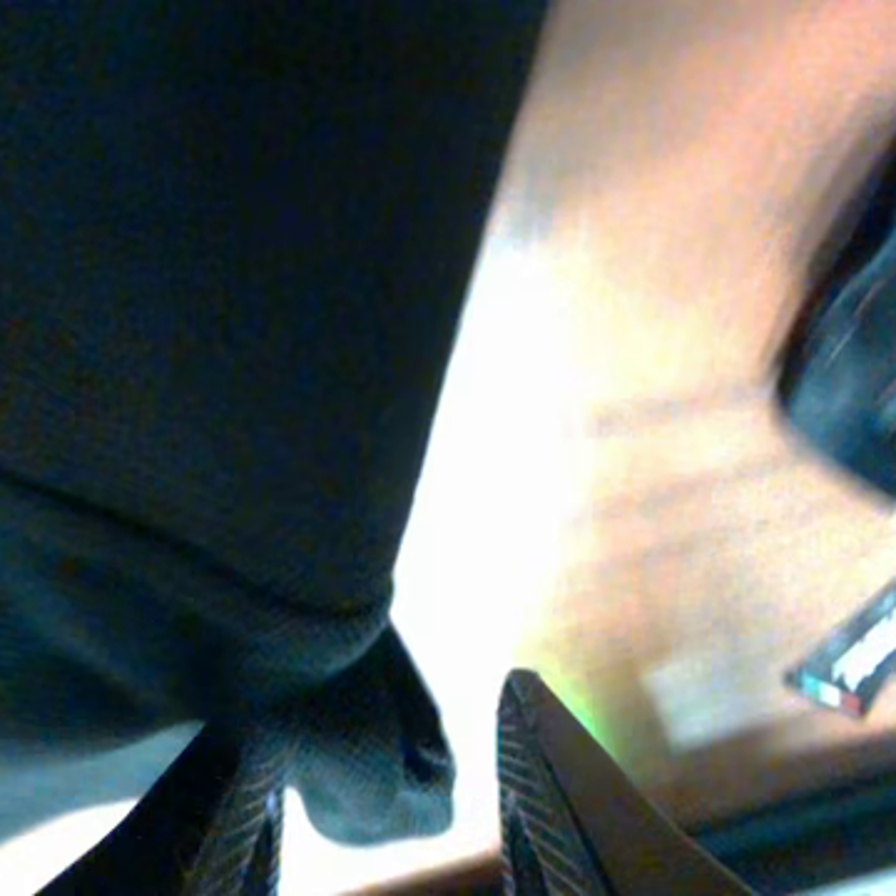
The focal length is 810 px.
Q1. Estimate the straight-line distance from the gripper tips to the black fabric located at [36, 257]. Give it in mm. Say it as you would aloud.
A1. eighty-eight millimetres

